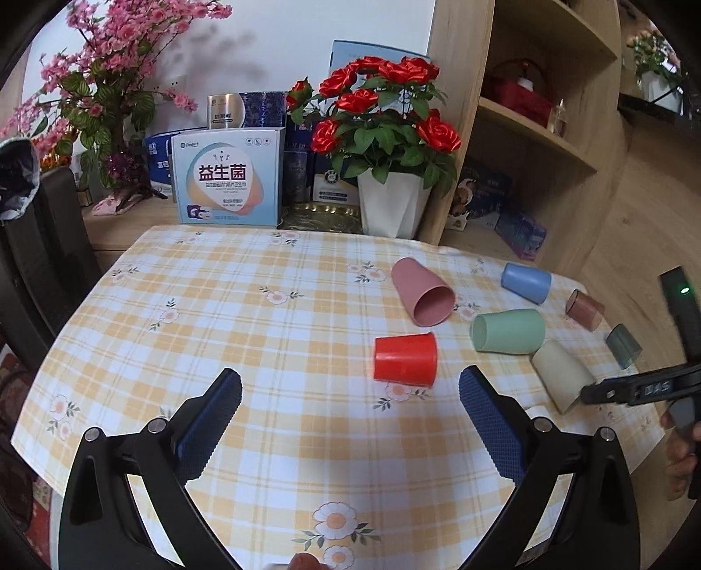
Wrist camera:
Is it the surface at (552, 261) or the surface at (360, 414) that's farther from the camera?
the surface at (552, 261)
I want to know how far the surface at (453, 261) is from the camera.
21 in
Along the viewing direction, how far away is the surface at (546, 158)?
24 in
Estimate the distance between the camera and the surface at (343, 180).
29 in
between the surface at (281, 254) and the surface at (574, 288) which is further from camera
the surface at (574, 288)
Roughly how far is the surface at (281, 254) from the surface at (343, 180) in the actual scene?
15 in
